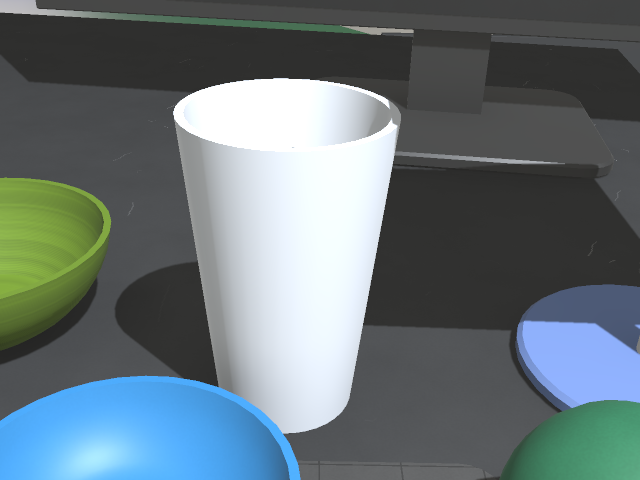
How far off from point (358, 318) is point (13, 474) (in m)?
0.119

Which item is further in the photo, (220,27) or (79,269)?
(220,27)

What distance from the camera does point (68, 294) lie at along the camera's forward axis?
29.0cm

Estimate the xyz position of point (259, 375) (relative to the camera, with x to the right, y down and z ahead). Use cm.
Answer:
(-2.0, 4.6, 25.6)

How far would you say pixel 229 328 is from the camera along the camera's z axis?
0.822 ft

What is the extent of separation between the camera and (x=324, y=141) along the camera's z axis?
0.898 ft

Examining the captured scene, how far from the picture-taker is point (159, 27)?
82.9cm

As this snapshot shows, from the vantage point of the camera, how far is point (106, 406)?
0.811 feet

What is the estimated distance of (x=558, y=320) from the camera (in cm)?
32.4

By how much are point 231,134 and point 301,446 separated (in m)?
0.112

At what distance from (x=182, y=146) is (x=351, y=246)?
60 mm

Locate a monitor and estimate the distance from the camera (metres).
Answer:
(451, 74), 0.552 metres

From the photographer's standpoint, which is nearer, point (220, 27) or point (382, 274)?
point (382, 274)

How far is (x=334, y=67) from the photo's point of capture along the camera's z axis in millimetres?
704

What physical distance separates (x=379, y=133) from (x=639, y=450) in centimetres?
10.9

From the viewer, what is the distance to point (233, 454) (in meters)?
0.239

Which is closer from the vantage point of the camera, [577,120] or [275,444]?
[275,444]

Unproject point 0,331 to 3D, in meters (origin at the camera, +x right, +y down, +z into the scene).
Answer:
(-0.117, 0.033, 0.276)
